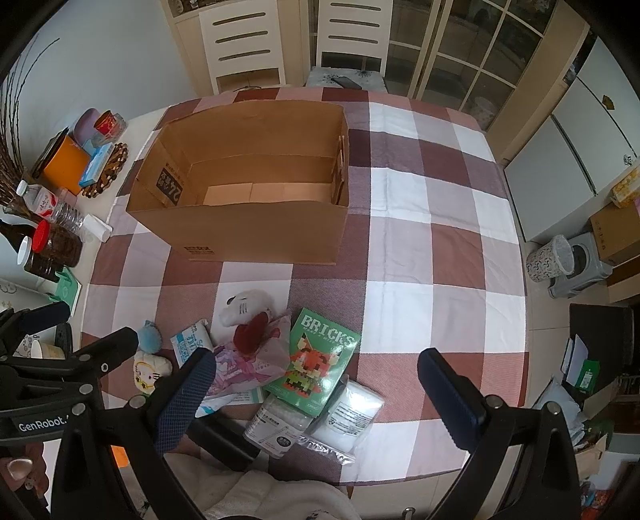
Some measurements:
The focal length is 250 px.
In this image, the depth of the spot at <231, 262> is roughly 0.322 m.
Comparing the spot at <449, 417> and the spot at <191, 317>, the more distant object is the spot at <191, 317>.
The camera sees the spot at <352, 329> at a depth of 0.317 m.
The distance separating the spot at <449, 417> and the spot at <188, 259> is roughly 0.345 m.
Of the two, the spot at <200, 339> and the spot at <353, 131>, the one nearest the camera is the spot at <200, 339>.
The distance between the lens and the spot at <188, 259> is 0.313 m.
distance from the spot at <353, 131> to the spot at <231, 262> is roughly 0.310 m
